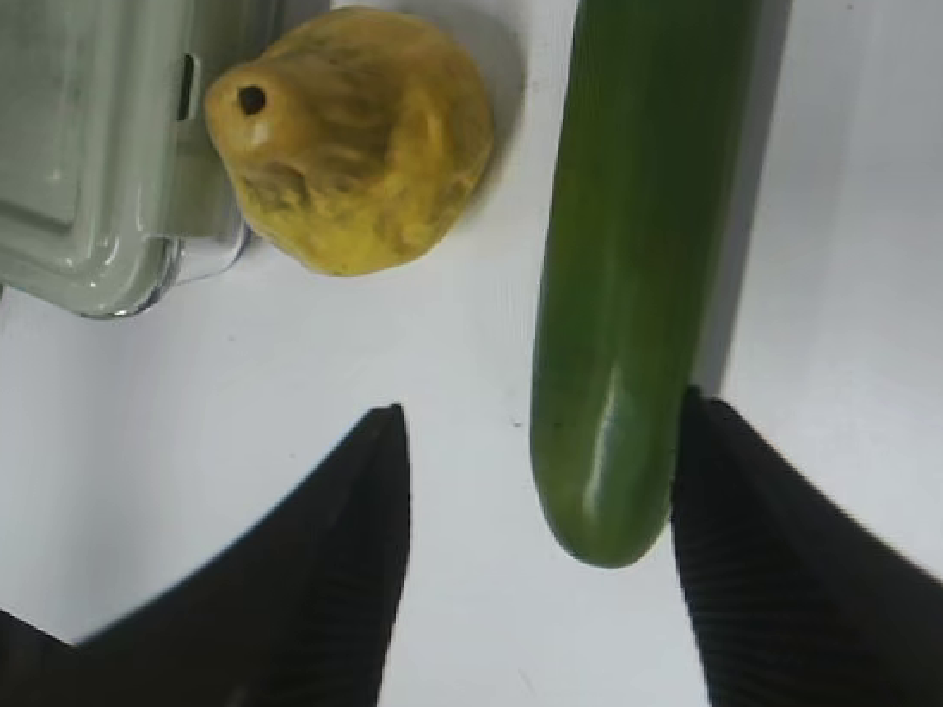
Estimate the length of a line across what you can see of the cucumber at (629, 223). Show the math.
True size ≈ 4.0 cm
Edges: (551, 211), (720, 237)
Size in pixels = √((720 − 551)² + (237 − 211)²) = 171 px
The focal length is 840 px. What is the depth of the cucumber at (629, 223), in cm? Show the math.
Distance = focal length × true size / size in pixels = 840 × 4.0 / 171 = 19.6 cm
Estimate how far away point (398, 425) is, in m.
0.110
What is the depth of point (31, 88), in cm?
24.7
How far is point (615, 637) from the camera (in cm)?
24.1
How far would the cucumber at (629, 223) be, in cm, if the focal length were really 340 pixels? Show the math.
Distance = focal length × true size / size in pixels = 340 × 4.0 / 171 = 8.0 cm
